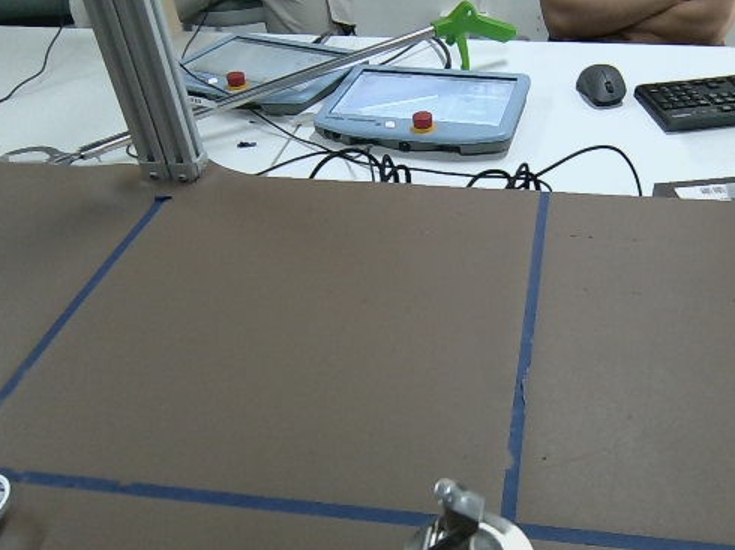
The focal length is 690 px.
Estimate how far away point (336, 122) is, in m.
1.010
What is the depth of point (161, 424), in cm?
50.7
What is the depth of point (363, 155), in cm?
97.1
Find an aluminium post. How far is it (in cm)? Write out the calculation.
Pixel: (131, 66)
Endpoints: (109, 79), (174, 58)
Size in the image = √((174 − 109)² + (79 − 58)²) = 68 px
Actual size ≈ 6.7 cm
Distance = focal length × actual size ÷ size in the image = 690 × 6.7 ÷ 68 = 68.0 cm
